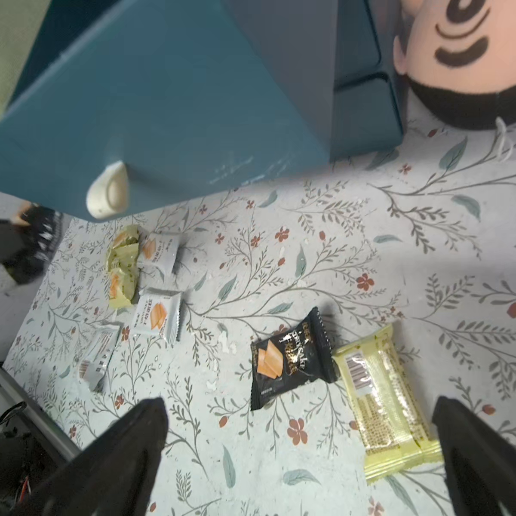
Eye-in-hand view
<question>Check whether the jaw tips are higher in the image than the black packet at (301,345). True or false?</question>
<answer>False</answer>
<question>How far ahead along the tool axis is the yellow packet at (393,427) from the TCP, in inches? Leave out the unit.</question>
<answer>2.4</answer>
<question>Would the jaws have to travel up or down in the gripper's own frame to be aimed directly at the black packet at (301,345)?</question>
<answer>down</answer>
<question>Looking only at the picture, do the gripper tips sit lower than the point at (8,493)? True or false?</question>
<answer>False</answer>
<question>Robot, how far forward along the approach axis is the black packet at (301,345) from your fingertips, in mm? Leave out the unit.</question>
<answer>116</answer>
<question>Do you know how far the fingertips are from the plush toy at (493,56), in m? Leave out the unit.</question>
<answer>0.217</answer>
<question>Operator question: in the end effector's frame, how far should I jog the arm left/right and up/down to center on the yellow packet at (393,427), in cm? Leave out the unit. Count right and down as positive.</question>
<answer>(6.2, 9.5)</answer>
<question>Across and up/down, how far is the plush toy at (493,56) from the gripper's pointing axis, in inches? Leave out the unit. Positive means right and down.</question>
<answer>(4.6, -4.3)</answer>
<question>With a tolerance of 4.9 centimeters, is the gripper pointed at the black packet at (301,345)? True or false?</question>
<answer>False</answer>
